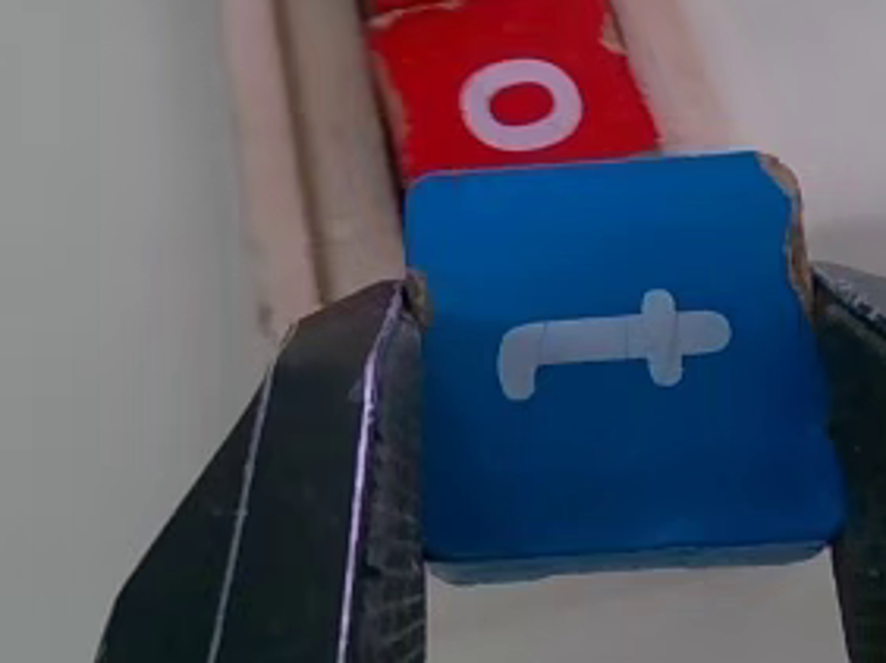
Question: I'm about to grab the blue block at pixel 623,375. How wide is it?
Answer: about 2.9 cm

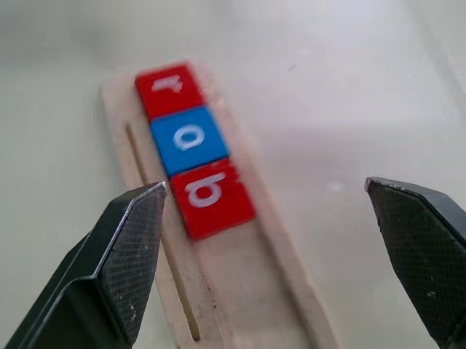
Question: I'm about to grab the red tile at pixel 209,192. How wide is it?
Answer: about 3.0 cm

